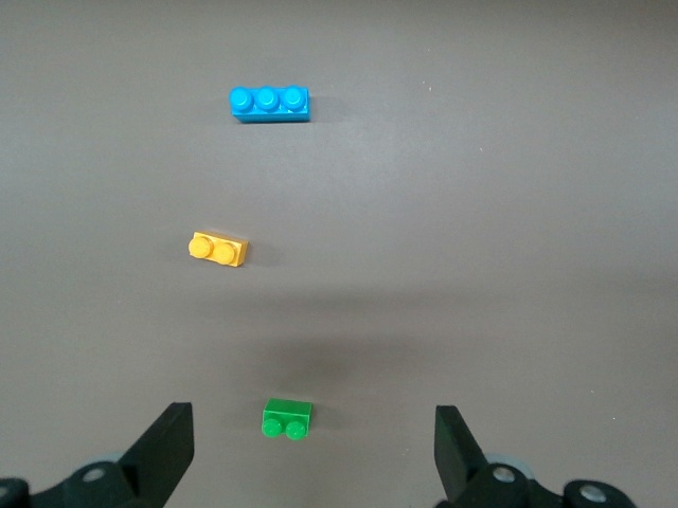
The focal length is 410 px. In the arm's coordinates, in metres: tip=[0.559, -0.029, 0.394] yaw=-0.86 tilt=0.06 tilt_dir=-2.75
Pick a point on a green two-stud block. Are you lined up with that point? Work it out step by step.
Green two-stud block: pixel (288, 417)
Going straight down, the gripper lands at: (340, 261)
Error right in the image ≈ -0.071 m
Error up in the image ≈ -0.203 m
Image right, in the arm's axes = (cos(yaw), sin(yaw)) = (cos(-0.86), sin(-0.86)) = (0.652, -0.758)
Image up, in the arm's axes = (-sin(yaw), cos(yaw)) = (0.758, 0.652)
Move = error right · image right + error up · image up = -0.071 · (0.652, -0.758) + (-0.203) · (0.758, 0.652) = (-0.200, -0.079) m
Target = tip + move = (0.559, -0.029) + (-0.200, -0.079) = (0.359, -0.108) m
Distance to move = √((-0.200)² + (-0.079)²) = 0.215 m
Lined up (within 0.02 m)? 0.215 ≥ 0.02, so no
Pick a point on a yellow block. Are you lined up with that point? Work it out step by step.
Yellow block: pixel (215, 248)
Going straight down, the gripper lands at: (340, 261)
Error right in the image ≈ -0.154 m
Error up in the image ≈ 0.026 m
Image right, in the arm's axes = (cos(yaw), sin(yaw)) = (cos(-0.86), sin(-0.86)) = (0.652, -0.758)
Image up, in the arm's axes = (-sin(yaw), cos(yaw)) = (0.758, 0.652)
Move = error right · image right + error up · image up = -0.154 · (0.652, -0.758) + 0.026 · (0.758, 0.652) = (-0.081, 0.134) m
Target = tip + move = (0.559, -0.029) + (-0.081, 0.134) = (0.478, 0.105) m
Distance to move = √((-0.081)² + 0.134²) = 0.157 m
Lined up (within 0.02 m)? 0.157 ≥ 0.02, so no
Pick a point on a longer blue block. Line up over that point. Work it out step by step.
Longer blue block: pixel (267, 103)
Going straight down, the gripper lands at: (340, 261)
Error right in the image ≈ -0.082 m
Error up in the image ≈ 0.199 m
Image right, in the arm's axes = (cos(yaw), sin(yaw)) = (cos(-0.86), sin(-0.86)) = (0.652, -0.758)
Image up, in the arm's axes = (-sin(yaw), cos(yaw)) = (0.758, 0.652)
Move = error right · image right + error up · image up = -0.082 · (0.652, -0.758) + 0.199 · (0.758, 0.652) = (0.097, 0.192) m
Target = tip + move = (0.559, -0.029) + (0.097, 0.192) = (0.656, 0.163) m
Distance to move = √(0.097² + 0.192²) = 0.215 m
Lined up already (within 0.02 m)? 0.215 ≥ 0.02, so no
